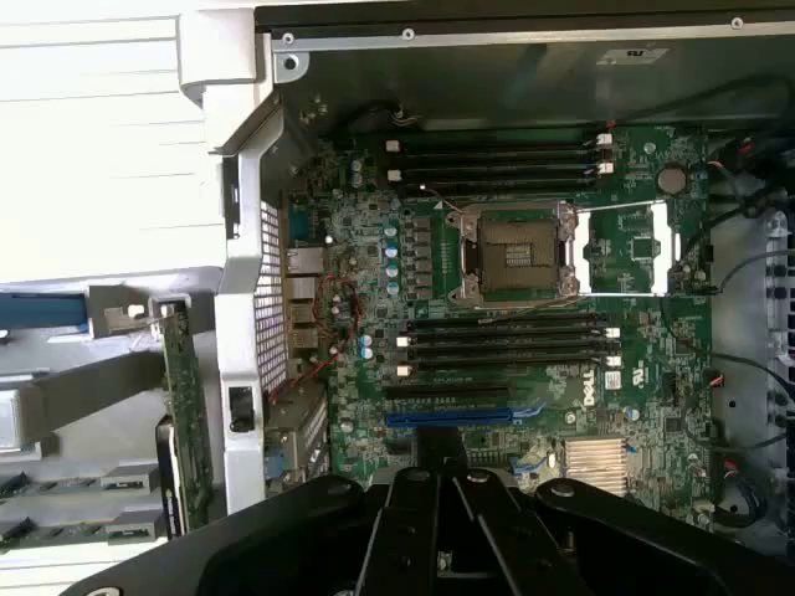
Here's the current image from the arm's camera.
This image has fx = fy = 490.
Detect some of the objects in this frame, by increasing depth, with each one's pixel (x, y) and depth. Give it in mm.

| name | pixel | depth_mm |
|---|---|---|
| green motherboard | [409, 322] | 360 |
| silver heatsink | [600, 462] | 360 |

